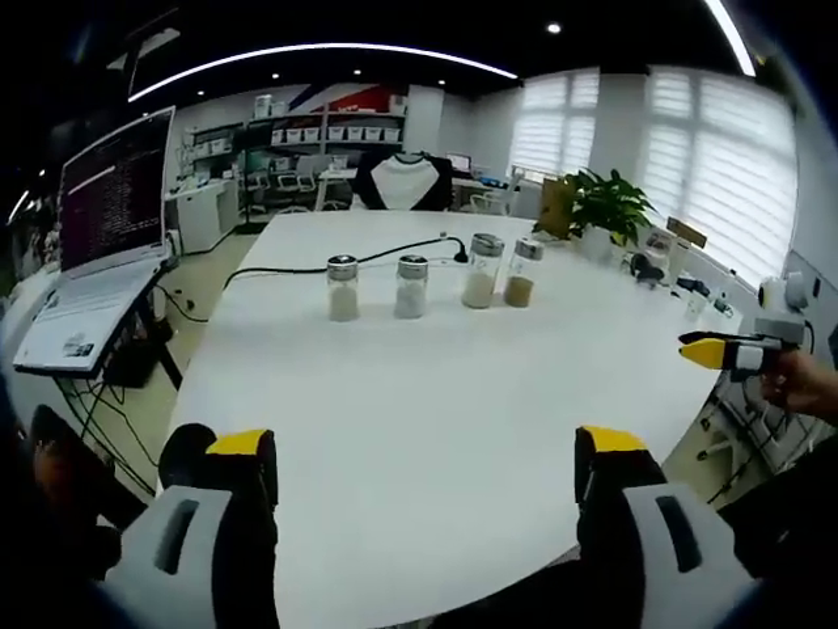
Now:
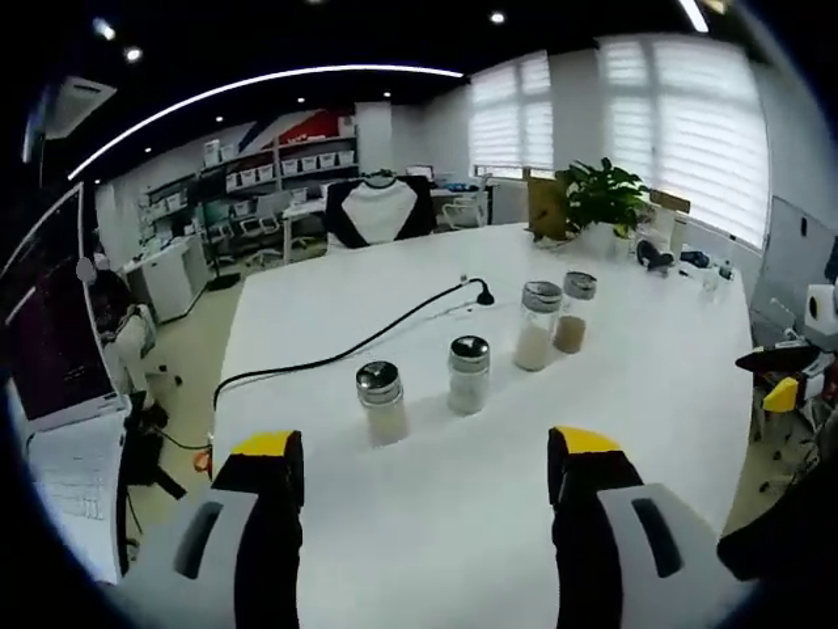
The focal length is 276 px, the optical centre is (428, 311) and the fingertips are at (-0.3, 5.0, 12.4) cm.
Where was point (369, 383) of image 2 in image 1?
[335, 263]
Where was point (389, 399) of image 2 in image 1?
[347, 277]
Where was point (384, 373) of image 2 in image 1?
[347, 260]
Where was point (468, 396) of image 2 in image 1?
[407, 301]
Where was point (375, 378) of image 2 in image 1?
[341, 262]
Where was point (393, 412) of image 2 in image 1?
[349, 294]
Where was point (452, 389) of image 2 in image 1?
[397, 297]
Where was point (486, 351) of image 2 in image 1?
[425, 266]
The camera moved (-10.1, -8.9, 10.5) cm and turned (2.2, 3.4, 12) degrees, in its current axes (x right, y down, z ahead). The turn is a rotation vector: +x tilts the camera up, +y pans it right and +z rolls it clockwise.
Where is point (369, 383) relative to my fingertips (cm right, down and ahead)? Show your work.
In image 1: (335, 263)
Lens distortion: small
Corrected for the turn = (335, 263) rotated by (-2.2, -3.4, -12) degrees = (310, 295)
Parallax in y = 295 - 383 = -88 px
Pixels from centre = 295 - 311 = -16 px
Depth = (focal length * move down - pixels from centre * move ahead) / parallax = (276 * (-8.9) - (-16) * 10.5) / (-88) = (-2456.4 - (-168)) / (-88) = -2288.4 / (-88) = 26.0 cm
Right of the camera ≈ -5.7 cm
Down from the camera ≈ 7.0 cm
Offset = (right, down, depth) - fingertips = (-5.7, 7.0, 26.0) - (-0.3, 5.0, 12.4) = (-5.4, 2.0, 13.6) cm
Between the fingers? no
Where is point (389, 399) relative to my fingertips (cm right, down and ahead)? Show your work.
In image 1: (347, 277)
Lens distortion: small
Corrected for the turn = (347, 277) rotated by (-2.2, -3.4, -12) degrees = (325, 307)
Parallax in y = 307 - 399 = -92 px
Pixels from centre = 307 - 311 = -4 px
Depth = (focal length * move down - pixels from centre * move ahead) / parallax = (276 * (-8.9) - (-4) * 10.5) / (-92) = (-2456.4 - (-42)) / (-92) = -2414.4 / (-92) = 26.2 cm
Right of the camera ≈ -3.8 cm
Down from the camera ≈ 8.7 cm
Offset = (right, down, depth) - fingertips = (-3.8, 8.7, 26.2) - (-0.3, 5.0, 12.4) = (-3.5, 3.7, 13.8) cm
Between the fingers? no
